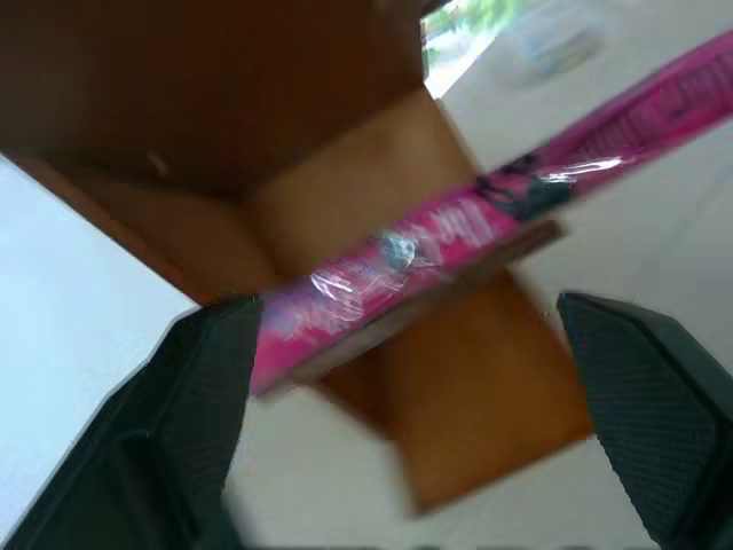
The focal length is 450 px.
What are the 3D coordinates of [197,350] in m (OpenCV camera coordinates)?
(-0.027, 0.012, 0.071)

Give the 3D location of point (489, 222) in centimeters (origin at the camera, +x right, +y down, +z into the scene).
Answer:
(4.0, -1.7, 14.9)

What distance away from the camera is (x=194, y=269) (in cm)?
18.6

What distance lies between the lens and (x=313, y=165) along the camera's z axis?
31.6 cm

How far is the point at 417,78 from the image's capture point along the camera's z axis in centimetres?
28.1

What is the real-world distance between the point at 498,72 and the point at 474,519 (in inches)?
19.78

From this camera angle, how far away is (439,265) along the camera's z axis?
0.503 feet

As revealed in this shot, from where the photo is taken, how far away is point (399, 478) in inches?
13.25

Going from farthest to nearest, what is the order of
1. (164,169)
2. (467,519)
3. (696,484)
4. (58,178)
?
1. (467,519)
2. (164,169)
3. (58,178)
4. (696,484)

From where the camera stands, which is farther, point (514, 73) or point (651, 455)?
point (514, 73)

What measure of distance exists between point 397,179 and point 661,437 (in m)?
0.255

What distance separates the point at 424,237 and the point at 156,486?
0.113 meters

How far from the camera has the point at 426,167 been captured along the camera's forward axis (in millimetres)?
304

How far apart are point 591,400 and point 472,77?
57.4cm

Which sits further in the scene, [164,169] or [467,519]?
[467,519]

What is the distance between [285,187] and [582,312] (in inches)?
9.75

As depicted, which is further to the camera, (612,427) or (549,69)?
(549,69)

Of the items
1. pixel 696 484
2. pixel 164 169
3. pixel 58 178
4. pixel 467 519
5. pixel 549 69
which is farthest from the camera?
pixel 549 69

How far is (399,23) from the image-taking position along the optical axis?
21.0 cm

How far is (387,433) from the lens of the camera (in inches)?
14.01

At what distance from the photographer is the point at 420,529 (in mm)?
311

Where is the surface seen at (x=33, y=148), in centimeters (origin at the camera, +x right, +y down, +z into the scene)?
(-11.0, -4.2, 14.7)

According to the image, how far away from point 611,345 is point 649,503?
27mm
